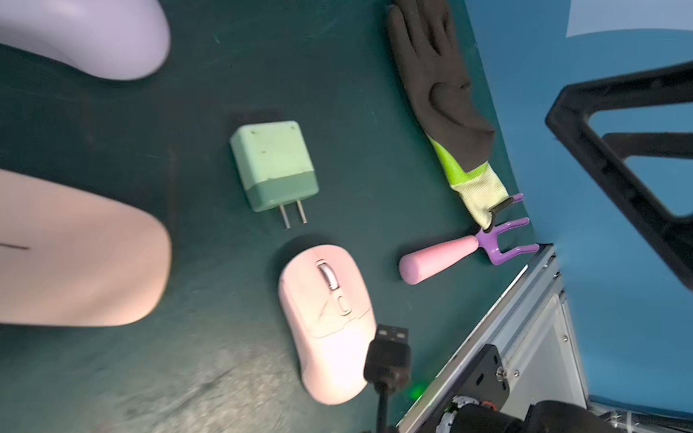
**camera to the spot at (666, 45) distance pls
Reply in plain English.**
Looking through the camera, the spot at (666, 45) is about 31.1 cm away.

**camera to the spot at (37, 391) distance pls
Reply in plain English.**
Looking through the camera, the spot at (37, 391) is about 15.6 cm away.

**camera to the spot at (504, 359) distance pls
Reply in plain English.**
Looking through the camera, the spot at (504, 359) is about 36.1 cm away.

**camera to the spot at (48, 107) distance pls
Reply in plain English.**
Looking through the camera, the spot at (48, 107) is about 17.4 cm away.

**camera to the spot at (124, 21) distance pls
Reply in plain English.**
Looking through the camera, the spot at (124, 21) is about 17.0 cm away.

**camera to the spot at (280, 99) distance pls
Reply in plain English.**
Looking through the camera, the spot at (280, 99) is about 24.3 cm away.

